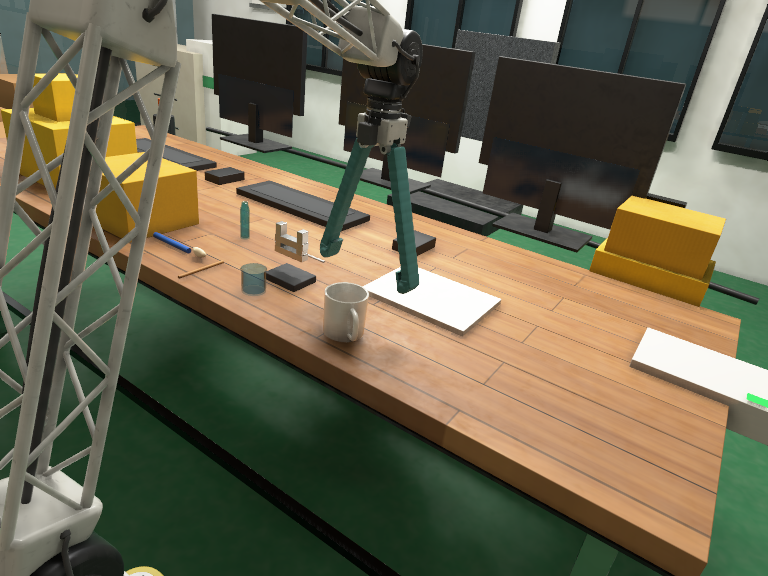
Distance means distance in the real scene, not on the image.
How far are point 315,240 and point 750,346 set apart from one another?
263.4cm

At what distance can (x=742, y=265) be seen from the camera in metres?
3.78

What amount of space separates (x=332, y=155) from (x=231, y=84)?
10.350ft

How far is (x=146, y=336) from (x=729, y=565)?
2323 mm

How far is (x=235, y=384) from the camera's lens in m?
2.12

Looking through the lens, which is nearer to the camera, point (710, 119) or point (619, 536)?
point (619, 536)

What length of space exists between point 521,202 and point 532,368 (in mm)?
899

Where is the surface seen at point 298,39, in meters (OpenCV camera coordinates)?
(-0.351, -1.021, 2.167)

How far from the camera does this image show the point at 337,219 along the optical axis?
1.10 m

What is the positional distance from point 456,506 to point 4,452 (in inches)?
57.47

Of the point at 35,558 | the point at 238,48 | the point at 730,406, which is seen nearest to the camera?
the point at 35,558

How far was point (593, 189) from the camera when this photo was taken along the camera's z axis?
167.6cm

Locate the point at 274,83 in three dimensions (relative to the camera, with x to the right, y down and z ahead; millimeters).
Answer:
(-480, -897, 2315)

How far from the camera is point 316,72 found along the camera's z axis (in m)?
5.36

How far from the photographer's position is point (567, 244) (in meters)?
1.72

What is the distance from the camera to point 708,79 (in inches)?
139.82

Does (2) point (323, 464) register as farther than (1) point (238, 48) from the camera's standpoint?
No

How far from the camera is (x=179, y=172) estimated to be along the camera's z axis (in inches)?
56.90

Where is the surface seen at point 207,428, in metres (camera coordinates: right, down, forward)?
(-0.630, 0.502, 1.884)

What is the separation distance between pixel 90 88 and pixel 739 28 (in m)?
4.15

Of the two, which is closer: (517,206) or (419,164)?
(419,164)

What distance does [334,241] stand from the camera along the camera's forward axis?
1.14 m

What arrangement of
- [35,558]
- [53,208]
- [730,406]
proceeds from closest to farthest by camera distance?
[53,208]
[35,558]
[730,406]
